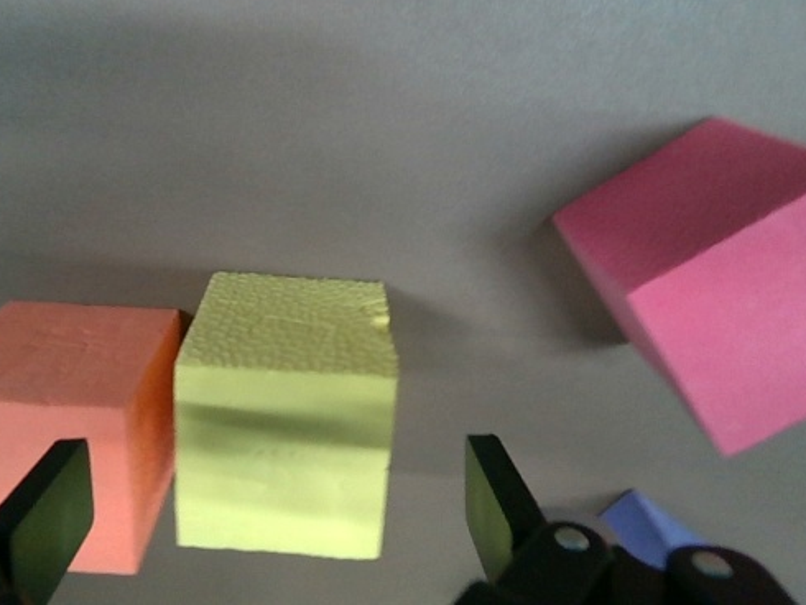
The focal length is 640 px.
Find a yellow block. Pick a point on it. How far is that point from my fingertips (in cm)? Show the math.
Where the fingertips would meet: pixel (279, 444), depth ≈ 16.4 cm
Yellow block: pixel (285, 433), depth ≈ 16.7 cm
Forward = object depth - fingertip depth = 16.7 - 16.4 = 0.3 cm
Right of the fingertips ≈ 0.1 cm
Down from the fingertips ≈ -0.2 cm
Straight-line distance = √(forward² + right² + down²) = √(0.3² + 0.1² + (-0.2)²) = 0.4 cm
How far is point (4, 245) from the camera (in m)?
0.22
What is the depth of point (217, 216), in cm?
21.3
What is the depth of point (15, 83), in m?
0.20
